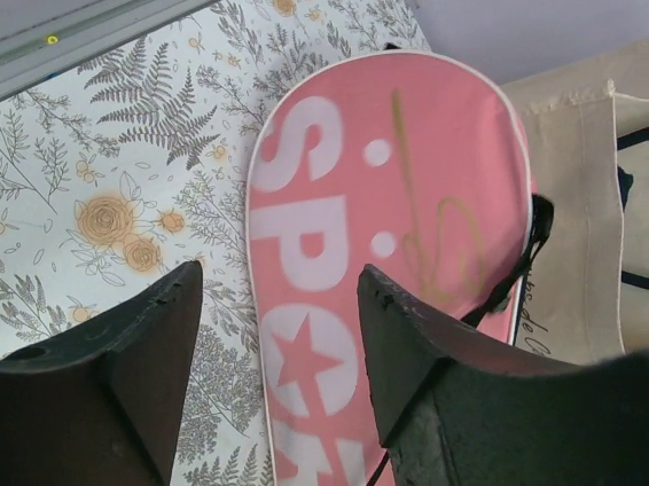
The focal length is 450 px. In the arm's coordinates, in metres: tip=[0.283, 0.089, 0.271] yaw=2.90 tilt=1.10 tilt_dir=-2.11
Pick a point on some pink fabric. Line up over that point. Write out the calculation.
Pink fabric: at (415, 193)
Where the gripper would land: (119, 277)
Error right in the picture ~ 0.180 m
Error up in the picture ~ 0.066 m
Picture right, in the arm's axes = (cos(yaw), sin(yaw)) = (cos(2.90), sin(2.90)) = (-0.971, 0.239)
Picture up, in the arm's axes = (-sin(yaw), cos(yaw)) = (-0.239, -0.971)
Move = error right * picture right + error up * picture up = 0.180 * (-0.971, 0.239) + 0.066 * (-0.239, -0.971) = (-0.191, -0.021) m
Target = tip + move = (0.283, 0.089) + (-0.191, -0.021) = (0.092, 0.068) m
Distance to move = sqrt((-0.191)**2 + (-0.021)**2) = 0.192 m
Lined up to begin with (within 0.02 m)? 0.192 >= 0.02, so no
